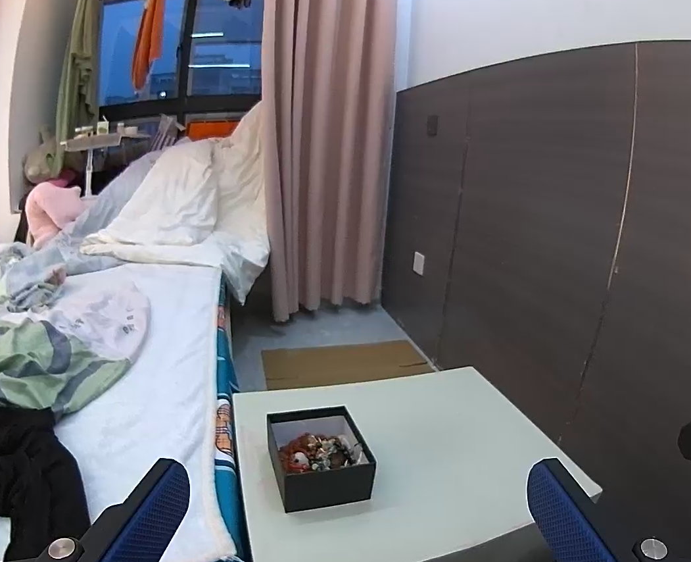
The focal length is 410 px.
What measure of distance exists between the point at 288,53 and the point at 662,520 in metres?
2.097

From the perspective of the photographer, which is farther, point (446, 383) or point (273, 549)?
point (446, 383)

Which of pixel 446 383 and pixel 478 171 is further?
pixel 478 171

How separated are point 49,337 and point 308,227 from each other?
1.414 metres

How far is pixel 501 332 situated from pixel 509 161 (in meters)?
0.545

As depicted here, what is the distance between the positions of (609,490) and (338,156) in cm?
174.2

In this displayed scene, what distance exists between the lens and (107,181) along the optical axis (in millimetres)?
1953

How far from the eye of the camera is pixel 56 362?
58.2 cm

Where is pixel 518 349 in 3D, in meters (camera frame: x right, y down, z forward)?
(0.523, 0.194, 1.133)

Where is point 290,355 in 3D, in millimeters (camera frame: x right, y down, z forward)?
(-236, 316, 1716)

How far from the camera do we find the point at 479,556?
0.355 meters

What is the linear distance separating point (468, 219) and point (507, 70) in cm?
56.1

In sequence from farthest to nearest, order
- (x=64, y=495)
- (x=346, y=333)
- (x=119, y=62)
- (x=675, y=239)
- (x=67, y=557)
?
(x=119, y=62)
(x=346, y=333)
(x=675, y=239)
(x=64, y=495)
(x=67, y=557)

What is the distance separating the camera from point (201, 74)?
256.9 centimetres

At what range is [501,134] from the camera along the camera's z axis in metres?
1.192

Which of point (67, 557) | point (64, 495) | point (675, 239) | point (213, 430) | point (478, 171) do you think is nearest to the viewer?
point (67, 557)

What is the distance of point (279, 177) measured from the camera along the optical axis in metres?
1.793

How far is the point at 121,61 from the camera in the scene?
235.1cm

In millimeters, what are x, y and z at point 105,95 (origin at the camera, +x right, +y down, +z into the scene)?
(-1748, -1438, 2393)

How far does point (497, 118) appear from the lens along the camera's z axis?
1.202 metres

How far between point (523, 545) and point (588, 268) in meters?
0.716

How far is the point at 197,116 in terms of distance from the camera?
8.565 ft

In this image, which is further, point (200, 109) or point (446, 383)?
point (200, 109)
